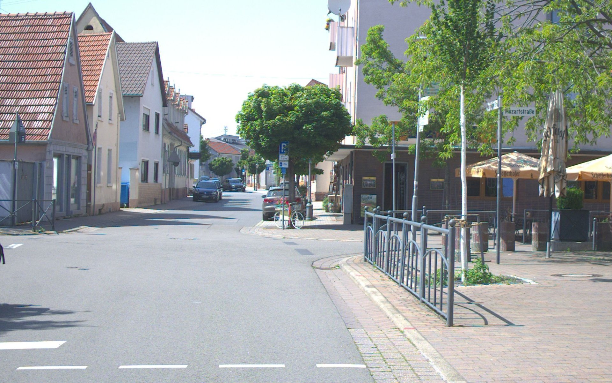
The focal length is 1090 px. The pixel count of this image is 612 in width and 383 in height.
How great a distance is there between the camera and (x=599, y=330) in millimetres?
10477

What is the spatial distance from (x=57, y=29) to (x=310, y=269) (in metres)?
24.1

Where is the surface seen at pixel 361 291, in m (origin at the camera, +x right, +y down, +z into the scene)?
(0.83, 1.47, 15.63)

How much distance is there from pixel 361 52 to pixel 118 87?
12.4 meters

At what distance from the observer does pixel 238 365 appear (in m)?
8.69

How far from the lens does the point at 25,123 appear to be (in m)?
33.5

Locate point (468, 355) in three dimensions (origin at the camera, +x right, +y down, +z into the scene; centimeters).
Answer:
(138, 139, 913)

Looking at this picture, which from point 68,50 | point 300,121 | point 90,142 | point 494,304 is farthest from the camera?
point 90,142

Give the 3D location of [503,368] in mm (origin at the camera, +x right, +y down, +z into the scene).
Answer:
(1547, 1389, 8451)

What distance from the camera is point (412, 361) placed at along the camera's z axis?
8899 millimetres

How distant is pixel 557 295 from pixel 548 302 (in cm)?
78

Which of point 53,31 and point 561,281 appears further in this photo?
point 53,31

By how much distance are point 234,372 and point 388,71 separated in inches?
1065

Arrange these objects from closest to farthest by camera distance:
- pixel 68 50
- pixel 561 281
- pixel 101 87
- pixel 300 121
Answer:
pixel 561 281, pixel 300 121, pixel 68 50, pixel 101 87

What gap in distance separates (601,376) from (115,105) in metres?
41.3

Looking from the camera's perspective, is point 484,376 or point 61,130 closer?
point 484,376

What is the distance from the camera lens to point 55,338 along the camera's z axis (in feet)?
33.9

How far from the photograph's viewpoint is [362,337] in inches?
406

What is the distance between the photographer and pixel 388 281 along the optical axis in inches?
628

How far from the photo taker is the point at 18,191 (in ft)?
109

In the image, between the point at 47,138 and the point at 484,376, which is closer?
the point at 484,376

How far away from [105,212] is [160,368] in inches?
1468

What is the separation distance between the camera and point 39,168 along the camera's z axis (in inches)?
1394
